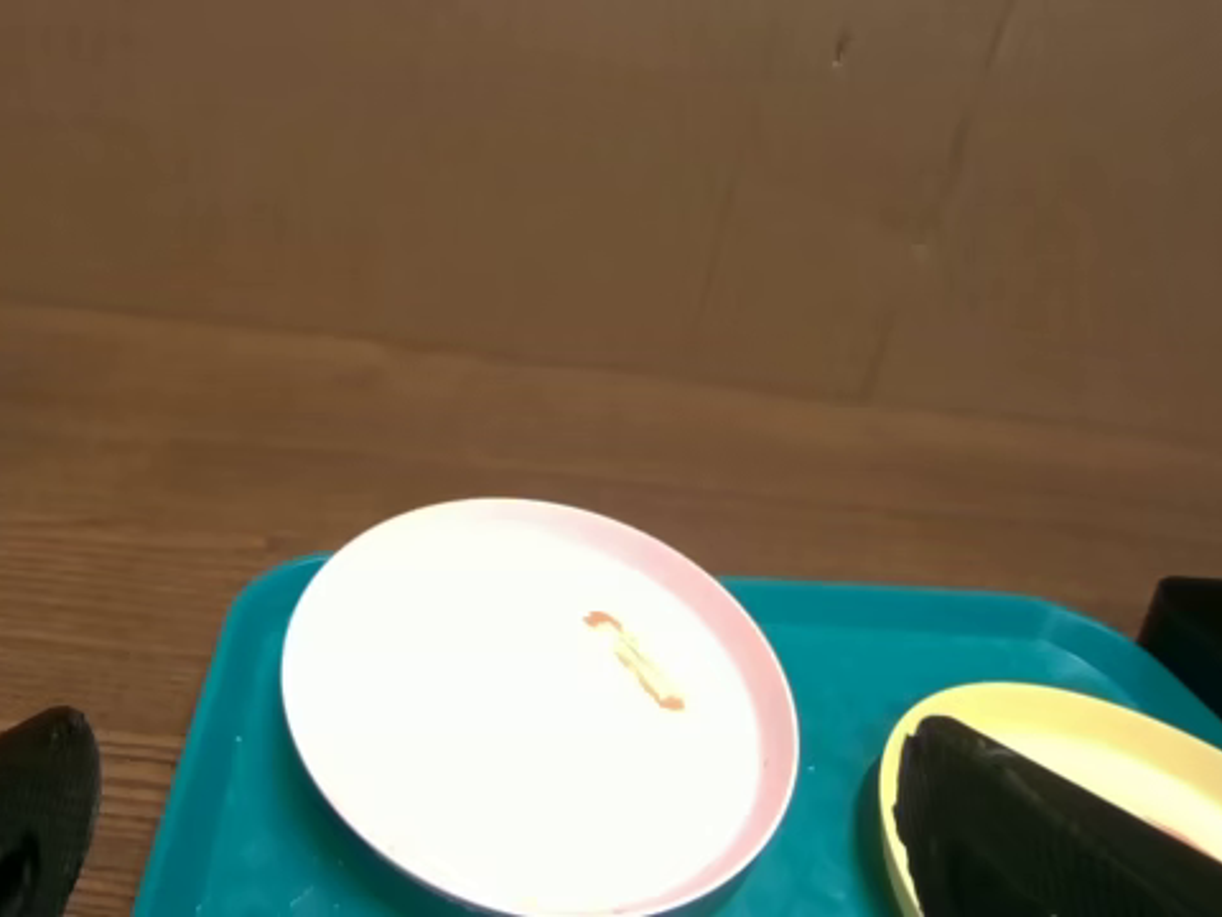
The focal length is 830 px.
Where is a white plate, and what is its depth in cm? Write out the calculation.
Position in the image: (538, 696)
Endpoints: (286, 706), (790, 706)
Span in pixels = 790 - 286 = 504 px
Actual span ≈ 18.3 cm
Depth = focal length · actual span / span in pixels = 830 · 18.3 / 504 = 30.1 cm
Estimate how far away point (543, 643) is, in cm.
34.1
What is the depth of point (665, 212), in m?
0.57
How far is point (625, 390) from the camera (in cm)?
58.6
